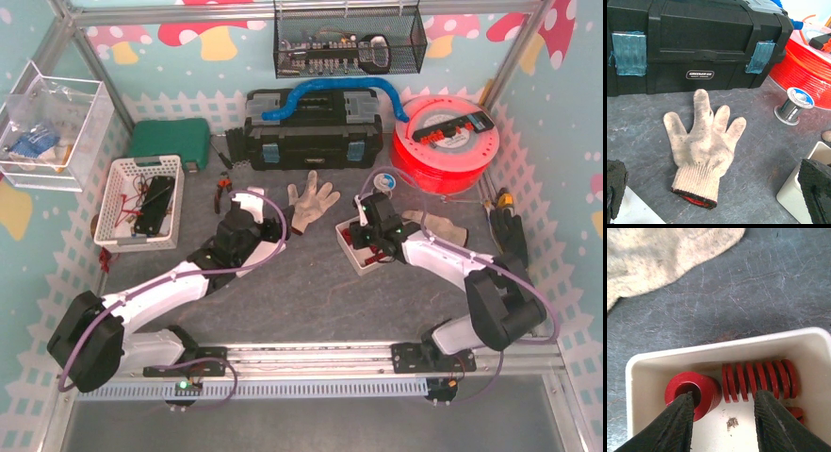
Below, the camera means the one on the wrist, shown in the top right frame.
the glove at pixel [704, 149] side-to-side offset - left 0.7 inches
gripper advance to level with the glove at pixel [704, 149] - 6.6 inches
